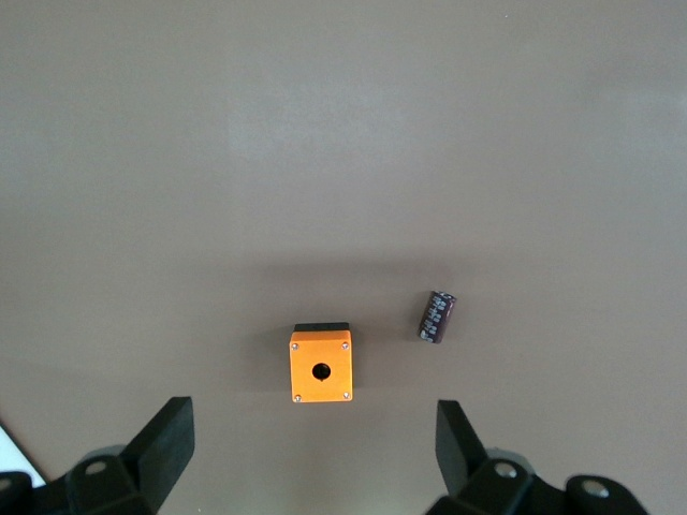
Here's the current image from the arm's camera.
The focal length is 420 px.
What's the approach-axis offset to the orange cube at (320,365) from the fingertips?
329 millimeters.

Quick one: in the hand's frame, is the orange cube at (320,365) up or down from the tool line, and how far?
Down 107 millimeters.

